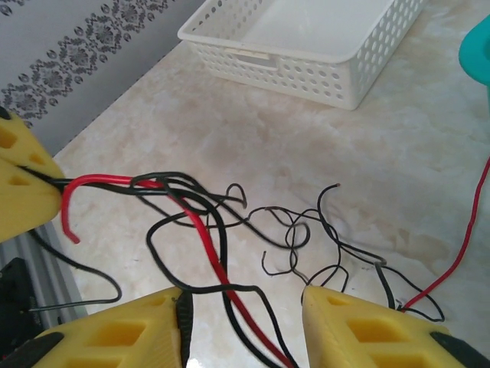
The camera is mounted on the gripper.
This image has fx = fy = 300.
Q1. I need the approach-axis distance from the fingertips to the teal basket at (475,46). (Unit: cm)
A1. 14.3 centimeters

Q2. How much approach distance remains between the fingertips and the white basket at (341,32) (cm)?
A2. 37.8 centimeters

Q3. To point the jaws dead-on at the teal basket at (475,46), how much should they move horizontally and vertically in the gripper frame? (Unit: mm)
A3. 148 millimeters right; 70 millimeters up

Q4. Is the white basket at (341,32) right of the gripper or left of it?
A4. right

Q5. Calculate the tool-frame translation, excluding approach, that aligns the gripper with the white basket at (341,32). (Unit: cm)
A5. 12.8 centimeters right; 8.5 centimeters up

